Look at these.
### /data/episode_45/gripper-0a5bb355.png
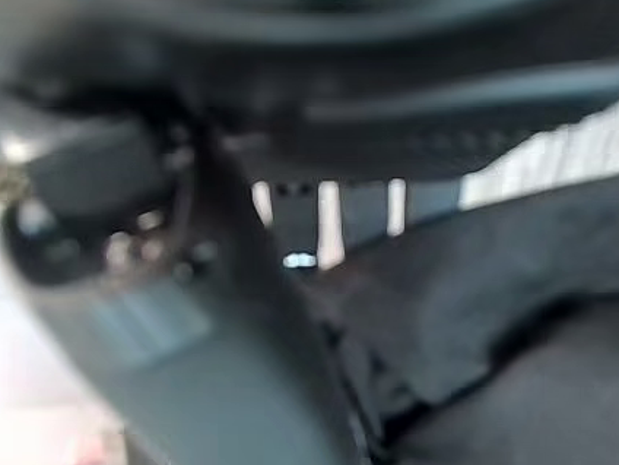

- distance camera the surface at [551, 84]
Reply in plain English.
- It's roughly 7.1 cm from the lens.
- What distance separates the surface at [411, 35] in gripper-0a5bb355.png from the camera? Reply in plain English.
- I'd estimate 6.5 cm.
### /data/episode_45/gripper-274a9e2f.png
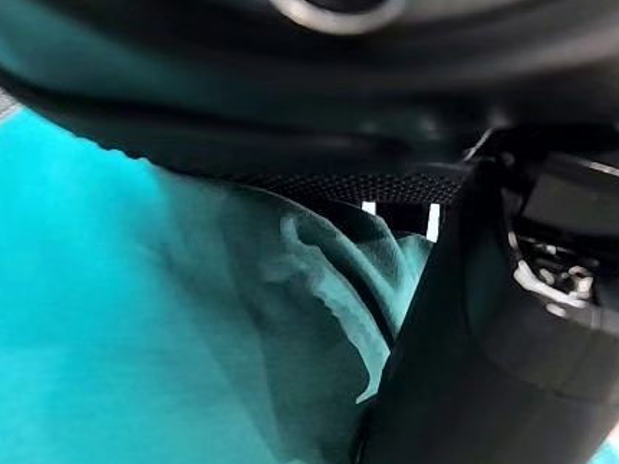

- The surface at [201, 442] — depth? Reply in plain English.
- Approximately 9.4 cm.
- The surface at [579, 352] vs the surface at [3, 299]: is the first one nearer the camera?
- Yes.
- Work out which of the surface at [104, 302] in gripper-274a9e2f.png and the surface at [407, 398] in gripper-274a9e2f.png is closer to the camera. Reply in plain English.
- The surface at [407, 398] in gripper-274a9e2f.png, it seems.
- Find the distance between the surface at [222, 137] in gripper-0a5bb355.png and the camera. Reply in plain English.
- It's roughly 7.8 cm from the lens.
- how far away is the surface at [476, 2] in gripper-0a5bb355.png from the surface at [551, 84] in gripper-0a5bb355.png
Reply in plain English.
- About 1.9 cm.
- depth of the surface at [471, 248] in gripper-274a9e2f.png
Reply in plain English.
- Roughly 6.9 cm from the viewpoint.
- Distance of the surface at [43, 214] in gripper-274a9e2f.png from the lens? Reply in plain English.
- It's 11.5 cm away.
